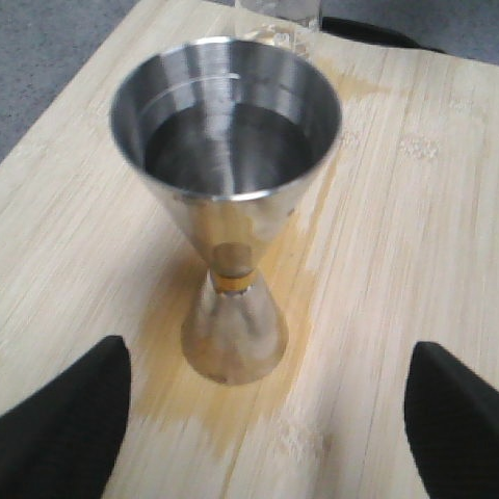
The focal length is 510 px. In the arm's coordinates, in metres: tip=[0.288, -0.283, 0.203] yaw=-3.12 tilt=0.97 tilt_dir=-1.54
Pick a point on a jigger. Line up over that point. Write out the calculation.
Jigger: pixel (225, 124)
Going straight down, the gripper lands at: (265, 447)
Offset right in the picture ≈ -0.012 m
Offset up in the picture ≈ 0.048 m
Picture right, in the arm's axes = (cos(yaw), sin(yaw)) = (cos(-3.12), sin(-3.12)) = (-1.000, -0.022)
Picture up, in the arm's axes = (-sin(yaw), cos(yaw)) = (0.022, -1.000)
Move = offset right × picture right + offset up × picture up = -0.012 × (-1.000, -0.022) + 0.048 × (0.022, -1.000) = (0.013, -0.048) m
Goal = tip + move = (0.288, -0.283) + (0.013, -0.048) = (0.301, -0.331) m
Length of the move = √(0.013² + (-0.048)²) = 0.050 m
Lined up to begin with (within 0.02 m)? 0.050 ≥ 0.02, so no
